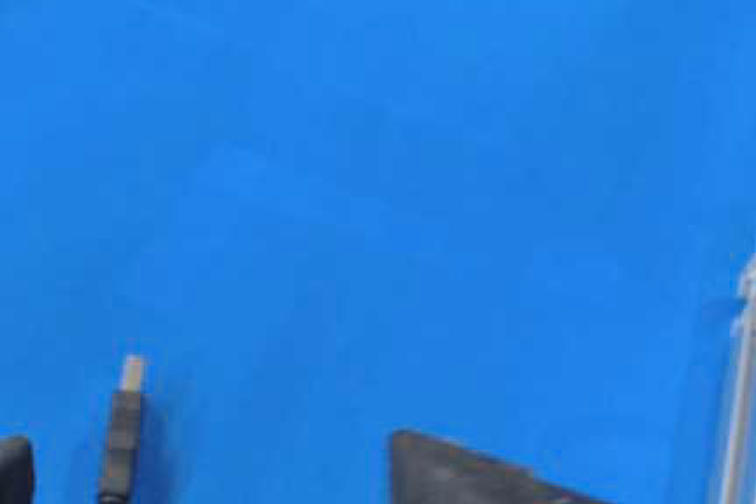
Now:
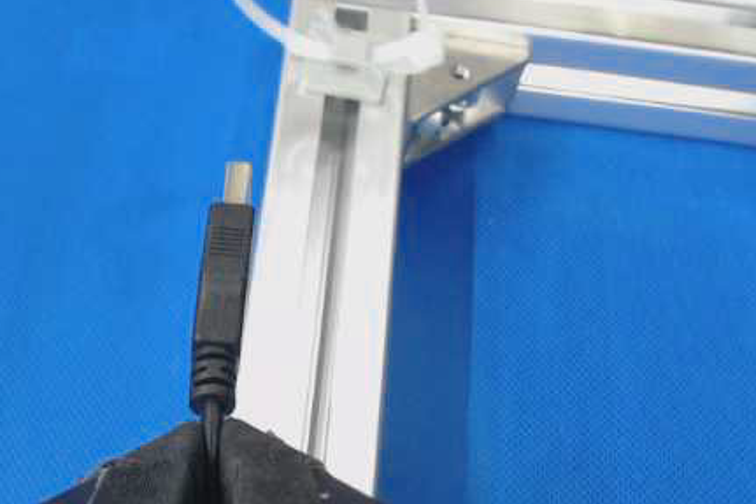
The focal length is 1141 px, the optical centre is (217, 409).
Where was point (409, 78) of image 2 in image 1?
out of view
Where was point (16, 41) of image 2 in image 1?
[497, 257]
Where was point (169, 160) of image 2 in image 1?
[637, 405]
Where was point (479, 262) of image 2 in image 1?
out of view
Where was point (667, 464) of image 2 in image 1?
out of view
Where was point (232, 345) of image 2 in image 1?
moved
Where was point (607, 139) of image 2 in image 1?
out of view
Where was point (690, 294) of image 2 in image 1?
out of view
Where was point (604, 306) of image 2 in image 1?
out of view
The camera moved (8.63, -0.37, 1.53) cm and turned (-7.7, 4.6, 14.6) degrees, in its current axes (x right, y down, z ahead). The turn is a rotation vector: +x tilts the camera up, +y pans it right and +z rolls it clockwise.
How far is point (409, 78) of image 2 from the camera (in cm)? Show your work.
In image 1: out of view, so can't triangulate
Depth ≈ 25.3 cm
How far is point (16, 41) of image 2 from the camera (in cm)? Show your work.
In image 1: (497, 257)
Lens distortion: small
With the camera's turn undone = (497, 257) rotated by (7.7, -4.6, -14.6) degrees = (342, 46)
Parallax in x = 342 - 16 = 326 px
Pixels from centre = 342 - 217 = 125 px
Depth = (focal length · move right - pixels from centre · move ahead) / parallax = (1141 · 8.63 - 125 · 1.53) / 326 = (9846.83 - 191.25) / 326 = 9655.58 / 326 = 29.6 cm
